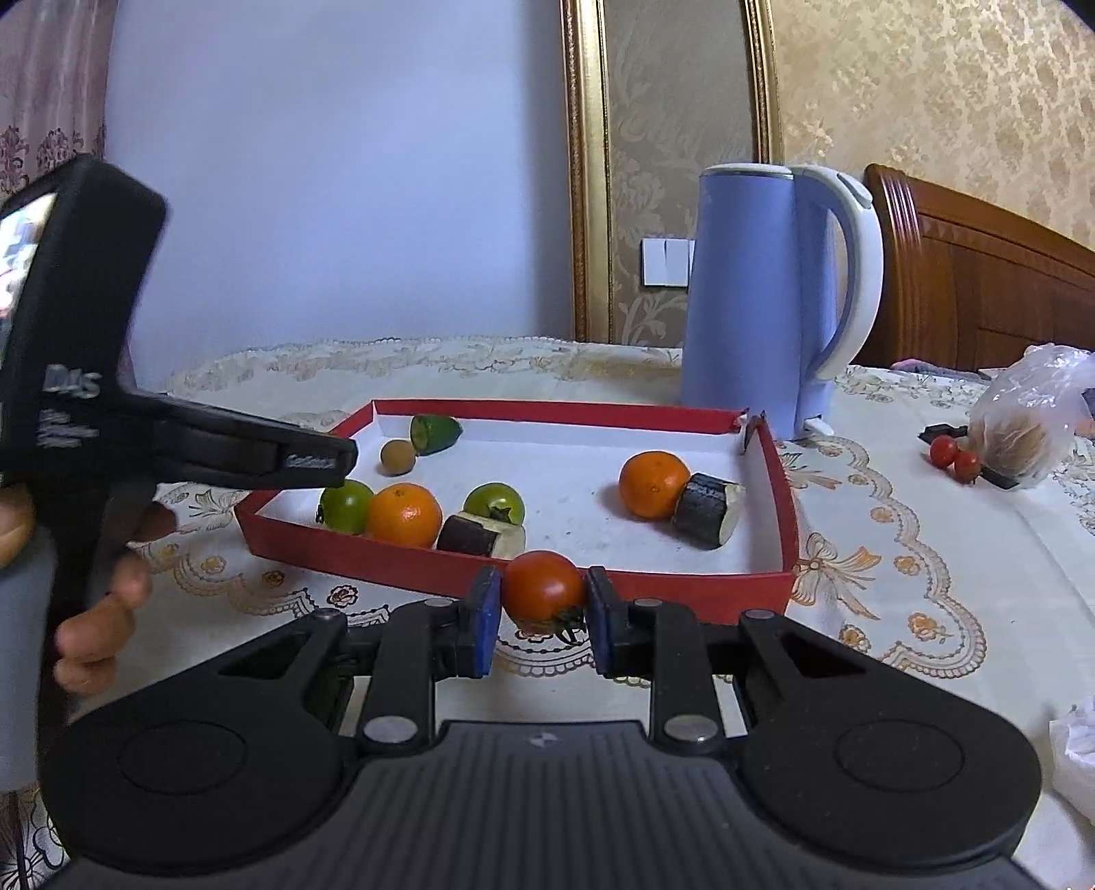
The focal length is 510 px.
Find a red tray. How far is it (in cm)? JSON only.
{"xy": [560, 452], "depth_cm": 36.4}
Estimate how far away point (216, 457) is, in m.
0.117
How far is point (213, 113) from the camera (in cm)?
74.8
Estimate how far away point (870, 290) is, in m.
0.280
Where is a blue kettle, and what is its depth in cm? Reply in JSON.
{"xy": [766, 338], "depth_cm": 34.9}
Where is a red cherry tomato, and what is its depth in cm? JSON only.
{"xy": [944, 449], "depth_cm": 31.2}
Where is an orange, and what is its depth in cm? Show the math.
Pixel: (651, 477)
Endpoints: (636, 515), (665, 452)
Apparent size = √((665 − 636)² + (515 − 452)²) = 69 px
Real size ≈ 3.9 cm
Distance = focal length × real size ÷ apparent size = 510 × 3.9 ÷ 69 = 28.8 cm
